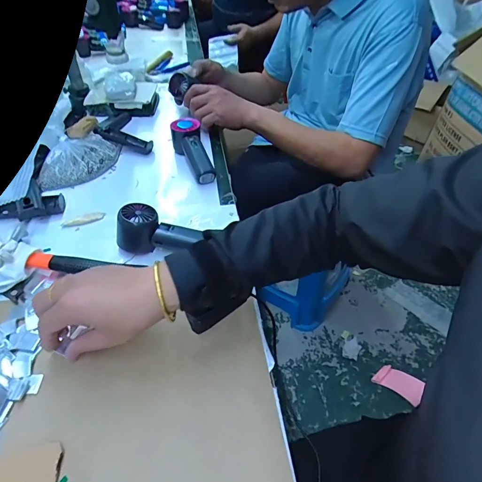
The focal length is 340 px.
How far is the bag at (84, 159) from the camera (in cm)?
63.3
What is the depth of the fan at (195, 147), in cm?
64.6
